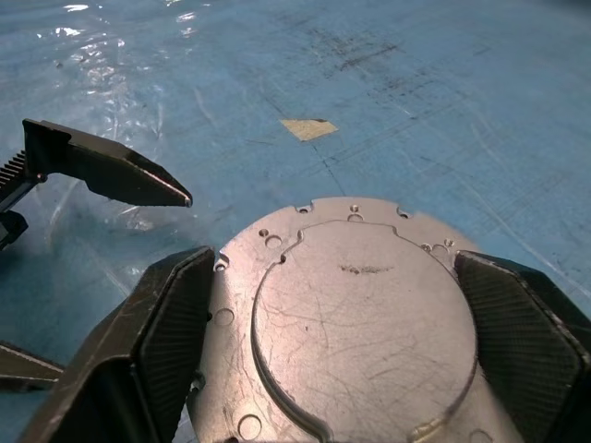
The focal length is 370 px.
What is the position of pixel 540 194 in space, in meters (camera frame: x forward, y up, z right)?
(0.175, 0.014, 0.122)

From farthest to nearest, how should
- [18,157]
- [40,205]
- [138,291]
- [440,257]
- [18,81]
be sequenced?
1. [18,81]
2. [40,205]
3. [18,157]
4. [440,257]
5. [138,291]

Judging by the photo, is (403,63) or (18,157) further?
(403,63)

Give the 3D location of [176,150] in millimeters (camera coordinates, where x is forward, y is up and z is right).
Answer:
(215, 43, -67)

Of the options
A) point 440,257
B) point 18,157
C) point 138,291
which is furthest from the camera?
point 18,157

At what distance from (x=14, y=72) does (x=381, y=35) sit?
12.10 inches

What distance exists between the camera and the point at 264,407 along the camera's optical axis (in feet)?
0.247

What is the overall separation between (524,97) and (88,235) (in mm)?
266

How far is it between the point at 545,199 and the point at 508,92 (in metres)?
0.094

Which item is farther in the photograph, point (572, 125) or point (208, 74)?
point (208, 74)

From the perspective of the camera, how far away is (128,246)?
0.171 meters

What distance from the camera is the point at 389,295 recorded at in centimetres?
8.8

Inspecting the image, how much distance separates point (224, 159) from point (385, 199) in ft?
0.301

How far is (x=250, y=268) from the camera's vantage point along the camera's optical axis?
100 millimetres

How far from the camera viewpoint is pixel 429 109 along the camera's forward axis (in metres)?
0.225

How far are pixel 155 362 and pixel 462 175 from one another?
6.83 inches

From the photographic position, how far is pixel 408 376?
76 mm

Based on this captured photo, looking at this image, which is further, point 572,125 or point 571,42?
point 571,42

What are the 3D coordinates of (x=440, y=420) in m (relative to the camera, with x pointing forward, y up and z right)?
(0.072, -0.039, 0.030)

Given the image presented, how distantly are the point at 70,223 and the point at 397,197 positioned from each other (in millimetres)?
165

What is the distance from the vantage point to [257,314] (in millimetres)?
86

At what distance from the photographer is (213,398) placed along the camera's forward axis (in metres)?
0.078

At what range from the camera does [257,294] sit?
90 millimetres
